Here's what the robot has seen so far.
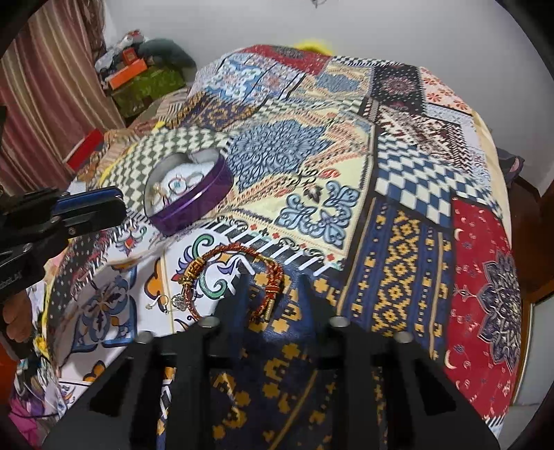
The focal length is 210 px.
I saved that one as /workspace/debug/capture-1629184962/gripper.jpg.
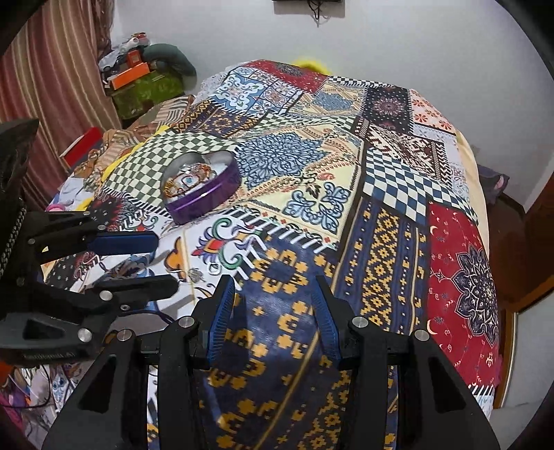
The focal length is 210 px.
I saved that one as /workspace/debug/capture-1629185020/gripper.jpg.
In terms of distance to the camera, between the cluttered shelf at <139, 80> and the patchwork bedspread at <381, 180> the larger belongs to the cluttered shelf.
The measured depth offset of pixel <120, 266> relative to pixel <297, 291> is 1.1in.
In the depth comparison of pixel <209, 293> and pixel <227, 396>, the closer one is pixel <227, 396>.
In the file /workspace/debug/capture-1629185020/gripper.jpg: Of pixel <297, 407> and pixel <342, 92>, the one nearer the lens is pixel <297, 407>.
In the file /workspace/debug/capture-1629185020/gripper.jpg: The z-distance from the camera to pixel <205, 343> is 2.7in.
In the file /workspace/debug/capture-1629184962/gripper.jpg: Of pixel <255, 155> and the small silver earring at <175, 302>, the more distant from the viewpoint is pixel <255, 155>.
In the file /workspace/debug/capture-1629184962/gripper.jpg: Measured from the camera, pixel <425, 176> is 6.6in away.
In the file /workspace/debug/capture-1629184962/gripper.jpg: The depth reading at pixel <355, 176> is 6.3in.
